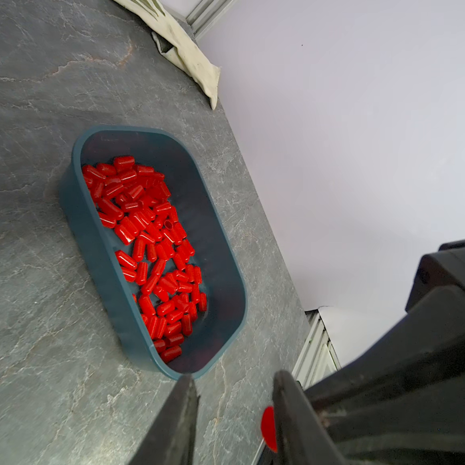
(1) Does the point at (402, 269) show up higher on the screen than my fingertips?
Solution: yes
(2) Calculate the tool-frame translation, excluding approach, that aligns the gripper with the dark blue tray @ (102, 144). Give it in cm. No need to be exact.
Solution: 13 centimeters to the left, then 4 centimeters up
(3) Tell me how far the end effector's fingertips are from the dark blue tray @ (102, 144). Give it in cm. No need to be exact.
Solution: 26 centimeters
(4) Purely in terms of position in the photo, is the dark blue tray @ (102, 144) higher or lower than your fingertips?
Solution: higher
